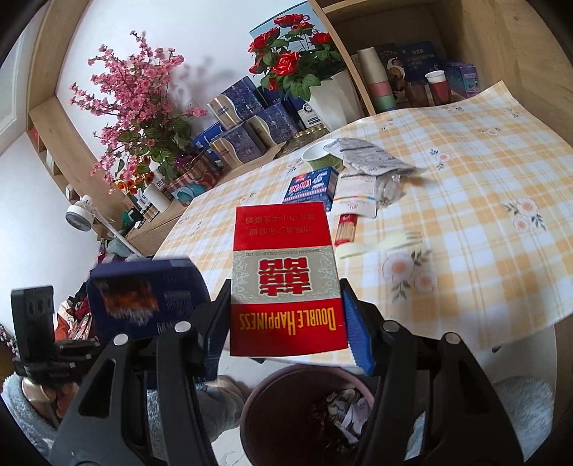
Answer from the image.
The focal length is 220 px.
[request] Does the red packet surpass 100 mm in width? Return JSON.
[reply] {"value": false}
